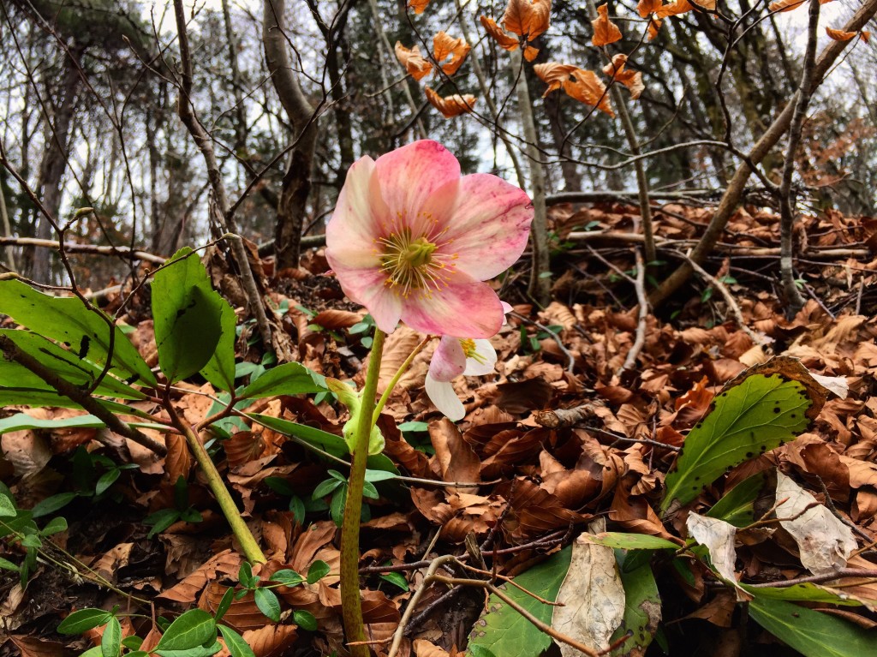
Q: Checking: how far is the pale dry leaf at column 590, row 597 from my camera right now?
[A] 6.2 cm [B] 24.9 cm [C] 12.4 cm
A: B
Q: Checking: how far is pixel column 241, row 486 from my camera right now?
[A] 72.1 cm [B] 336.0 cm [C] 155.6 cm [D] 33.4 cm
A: D
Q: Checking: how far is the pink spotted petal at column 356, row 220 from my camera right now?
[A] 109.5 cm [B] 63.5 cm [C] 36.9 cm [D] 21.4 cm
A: D
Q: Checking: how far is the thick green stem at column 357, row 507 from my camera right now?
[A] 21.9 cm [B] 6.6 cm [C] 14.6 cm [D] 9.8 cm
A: A
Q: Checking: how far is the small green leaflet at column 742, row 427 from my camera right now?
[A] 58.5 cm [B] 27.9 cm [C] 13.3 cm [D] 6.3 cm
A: B
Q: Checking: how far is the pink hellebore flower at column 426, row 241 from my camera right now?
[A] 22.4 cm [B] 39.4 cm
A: A
